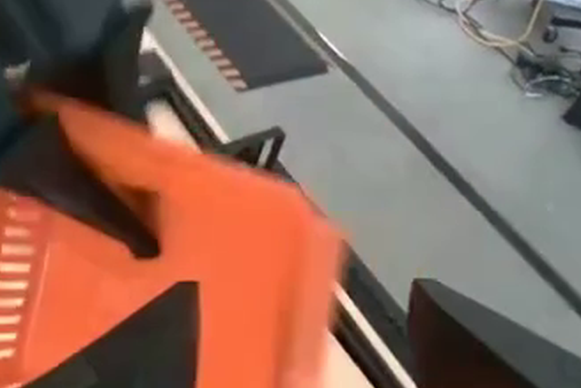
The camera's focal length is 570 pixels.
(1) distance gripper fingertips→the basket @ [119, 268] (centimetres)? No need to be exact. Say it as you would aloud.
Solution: thirteen centimetres
